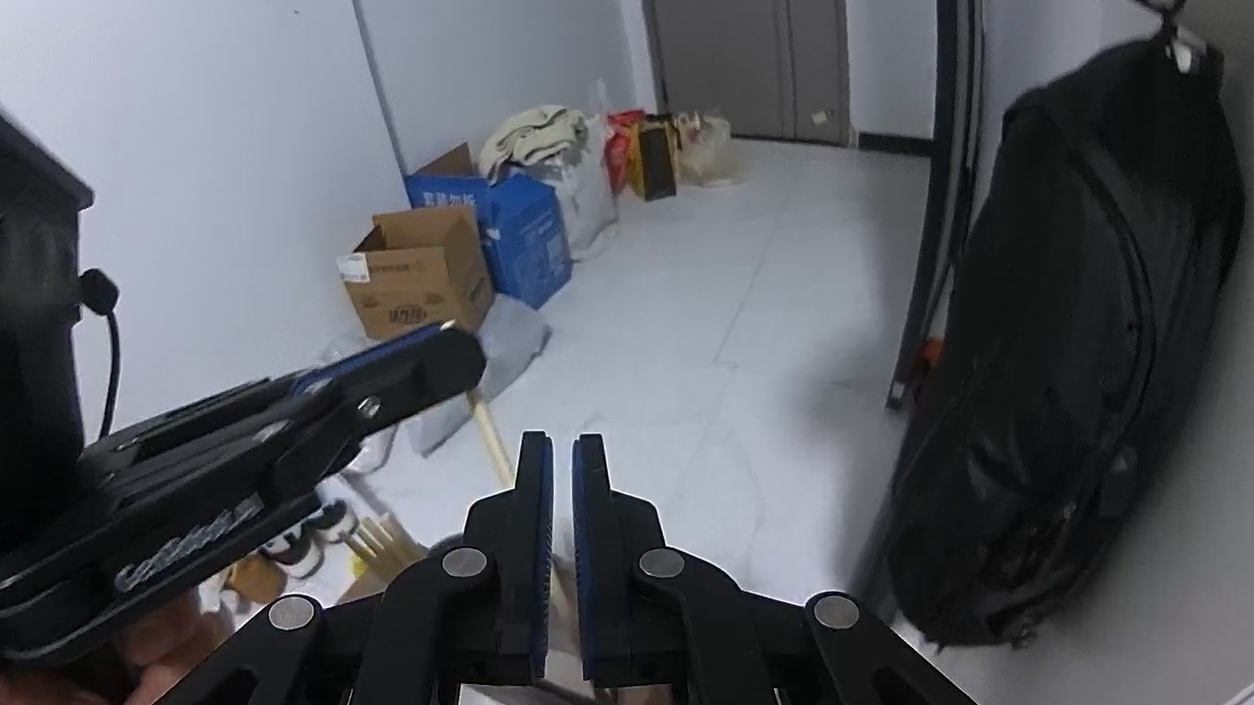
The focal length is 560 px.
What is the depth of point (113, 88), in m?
0.66
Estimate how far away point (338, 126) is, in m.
1.10
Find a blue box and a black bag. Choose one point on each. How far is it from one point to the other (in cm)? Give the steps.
Blue box: at (520, 220), depth ≈ 128.8 cm
Black bag: at (1022, 496), depth ≈ 22.8 cm
Difference across the image ≈ 47.3 cm
Depth difference = 128.8 - 22.8 = 106.0 cm
Distance = √(difference across the image² + depth difference²) = √(47.3² + 106.0²) = 116.1 cm
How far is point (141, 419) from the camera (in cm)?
79.4
